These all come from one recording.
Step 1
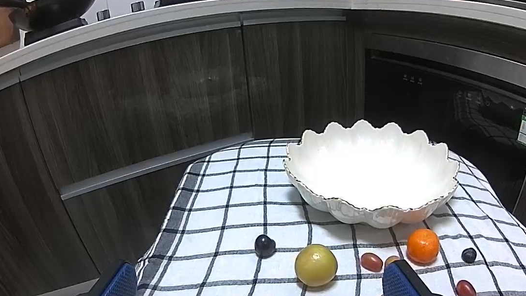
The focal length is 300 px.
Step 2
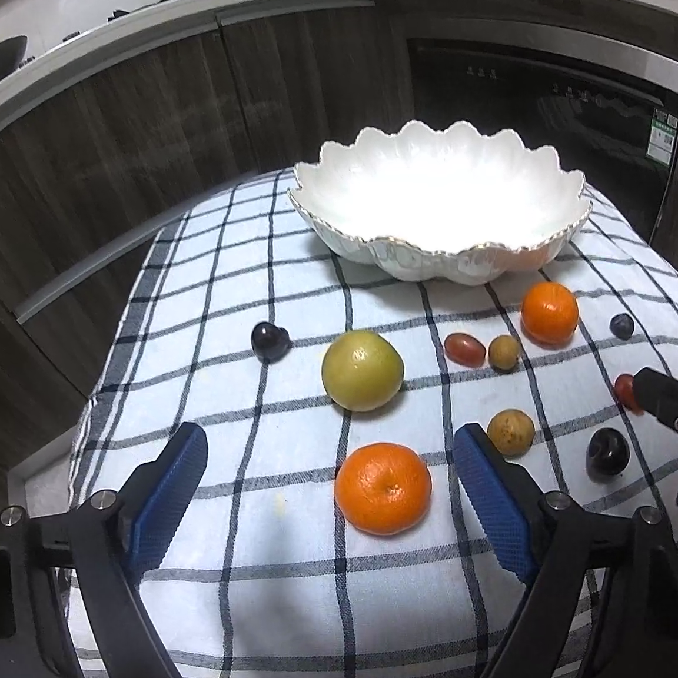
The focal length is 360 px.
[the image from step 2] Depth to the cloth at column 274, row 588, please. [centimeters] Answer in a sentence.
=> Along the camera's viewing axis, the cloth at column 274, row 588 is 15.1 centimetres out.
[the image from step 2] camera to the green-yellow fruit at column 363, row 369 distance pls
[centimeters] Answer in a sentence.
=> The distance between the camera and the green-yellow fruit at column 363, row 369 comes out to 19.6 centimetres.
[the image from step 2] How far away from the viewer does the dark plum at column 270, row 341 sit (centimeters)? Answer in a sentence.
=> The dark plum at column 270, row 341 lies at roughly 25.2 centimetres from the camera.
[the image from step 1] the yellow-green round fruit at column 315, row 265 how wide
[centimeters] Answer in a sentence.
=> The yellow-green round fruit at column 315, row 265 is roughly 4.8 centimetres across.
